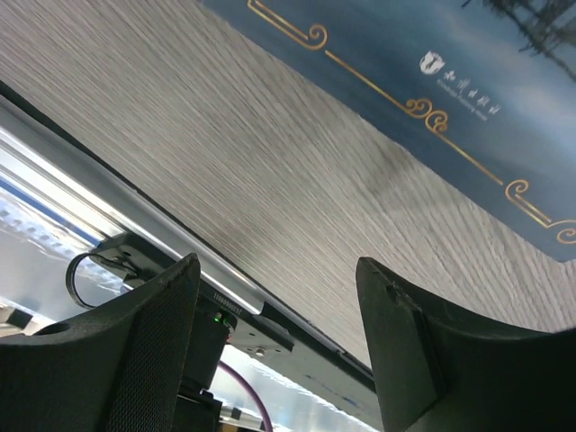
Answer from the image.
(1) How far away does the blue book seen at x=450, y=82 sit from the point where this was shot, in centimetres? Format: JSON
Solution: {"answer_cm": 8.6}
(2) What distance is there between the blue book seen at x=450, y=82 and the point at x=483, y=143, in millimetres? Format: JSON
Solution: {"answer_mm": 21}
